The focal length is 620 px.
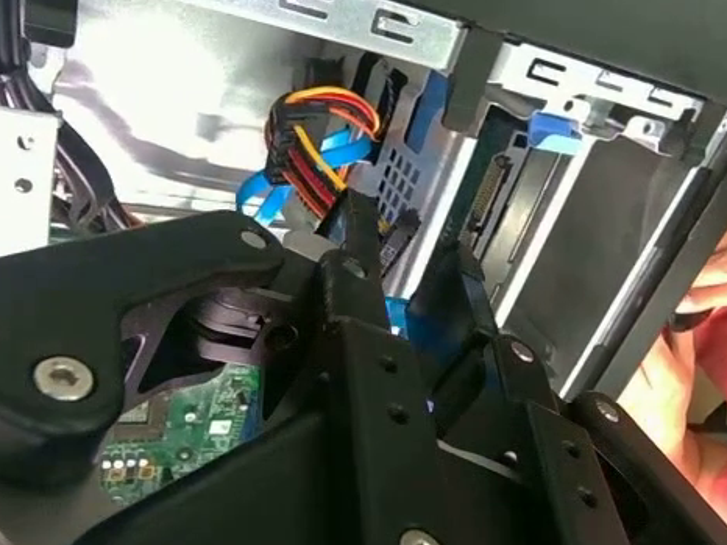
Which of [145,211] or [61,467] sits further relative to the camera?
[145,211]

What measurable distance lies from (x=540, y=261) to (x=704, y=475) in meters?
0.604

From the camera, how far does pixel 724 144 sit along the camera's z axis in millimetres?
207

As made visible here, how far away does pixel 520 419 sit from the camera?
0.101 metres

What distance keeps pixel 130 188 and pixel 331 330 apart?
0.809 feet

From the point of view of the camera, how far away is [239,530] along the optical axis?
6.4 cm

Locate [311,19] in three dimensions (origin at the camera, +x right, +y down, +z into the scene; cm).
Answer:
(-1.1, -5.5, 13.5)

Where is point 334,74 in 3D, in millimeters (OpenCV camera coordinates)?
(-13, -90, 285)

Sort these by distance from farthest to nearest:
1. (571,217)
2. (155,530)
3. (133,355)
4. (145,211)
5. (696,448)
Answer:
(696,448), (145,211), (571,217), (133,355), (155,530)

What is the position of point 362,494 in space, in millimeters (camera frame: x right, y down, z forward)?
(0, 24, 66)

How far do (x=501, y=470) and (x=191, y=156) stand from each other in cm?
26.7

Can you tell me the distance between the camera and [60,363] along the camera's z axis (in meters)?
0.068

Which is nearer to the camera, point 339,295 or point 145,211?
point 339,295

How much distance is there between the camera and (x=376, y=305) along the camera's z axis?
0.370 feet

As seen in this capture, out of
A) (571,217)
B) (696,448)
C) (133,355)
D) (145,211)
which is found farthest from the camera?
(696,448)

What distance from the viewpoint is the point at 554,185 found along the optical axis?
0.211 meters

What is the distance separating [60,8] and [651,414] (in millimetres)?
549

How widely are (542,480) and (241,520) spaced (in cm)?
4.2

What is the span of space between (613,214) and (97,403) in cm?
23.4

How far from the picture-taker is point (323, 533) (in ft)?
0.224

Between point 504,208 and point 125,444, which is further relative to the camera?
point 125,444

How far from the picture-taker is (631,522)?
0.332 ft

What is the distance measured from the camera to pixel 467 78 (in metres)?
0.157
